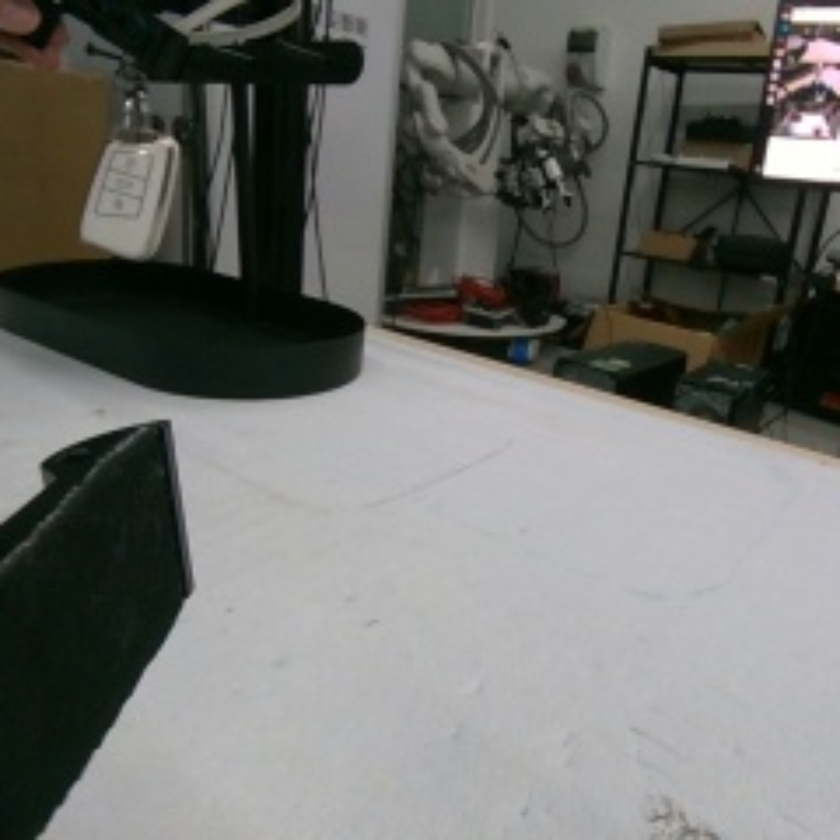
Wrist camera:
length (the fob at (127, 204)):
6.2cm
